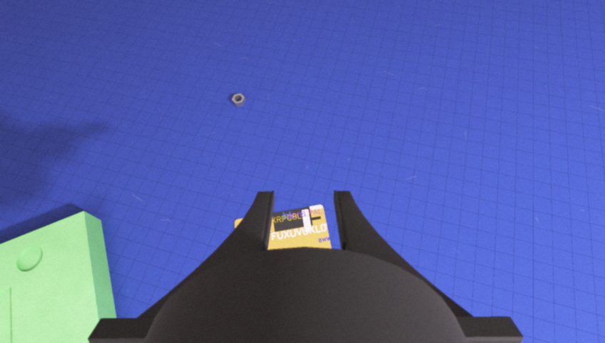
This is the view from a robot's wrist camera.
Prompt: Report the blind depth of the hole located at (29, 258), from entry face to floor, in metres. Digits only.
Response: 0.004

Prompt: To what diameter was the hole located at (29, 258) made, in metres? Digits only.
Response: 0.023

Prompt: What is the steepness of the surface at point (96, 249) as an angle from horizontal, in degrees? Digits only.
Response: 90

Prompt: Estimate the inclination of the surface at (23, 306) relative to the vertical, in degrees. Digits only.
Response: 90

